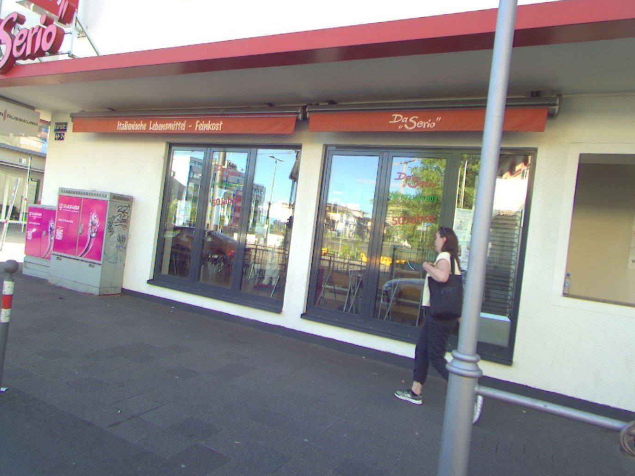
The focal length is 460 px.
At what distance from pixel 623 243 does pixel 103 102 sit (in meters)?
8.42

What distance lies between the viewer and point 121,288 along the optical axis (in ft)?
26.1

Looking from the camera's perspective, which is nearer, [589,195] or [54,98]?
[589,195]

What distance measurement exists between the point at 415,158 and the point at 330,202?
1397 mm

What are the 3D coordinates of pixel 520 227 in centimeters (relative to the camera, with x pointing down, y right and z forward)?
(-11, 237, 557)

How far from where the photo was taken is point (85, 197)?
7.80 m

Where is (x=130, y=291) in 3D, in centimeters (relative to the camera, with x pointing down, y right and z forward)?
(92, -333, 789)

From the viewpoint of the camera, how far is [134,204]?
7.98 metres

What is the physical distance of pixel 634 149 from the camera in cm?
500

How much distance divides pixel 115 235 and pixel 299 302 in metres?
3.62

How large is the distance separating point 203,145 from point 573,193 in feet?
17.4

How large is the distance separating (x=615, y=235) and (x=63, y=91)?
8821 mm

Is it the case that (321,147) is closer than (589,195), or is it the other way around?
(321,147)

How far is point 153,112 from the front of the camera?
7320 millimetres

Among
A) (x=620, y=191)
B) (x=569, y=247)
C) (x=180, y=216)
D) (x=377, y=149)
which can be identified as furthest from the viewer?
(x=180, y=216)

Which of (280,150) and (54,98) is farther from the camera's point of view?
(54,98)

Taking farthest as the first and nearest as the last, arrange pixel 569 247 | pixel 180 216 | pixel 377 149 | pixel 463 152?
pixel 180 216 → pixel 377 149 → pixel 463 152 → pixel 569 247

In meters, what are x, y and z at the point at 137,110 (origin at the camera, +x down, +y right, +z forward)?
(-2.21, -3.25, 8.03)

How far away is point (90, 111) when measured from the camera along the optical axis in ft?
28.2

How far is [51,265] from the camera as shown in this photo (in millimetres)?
8121

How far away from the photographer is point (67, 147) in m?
8.91

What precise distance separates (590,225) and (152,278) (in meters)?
6.89

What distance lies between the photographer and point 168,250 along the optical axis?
8.03 m
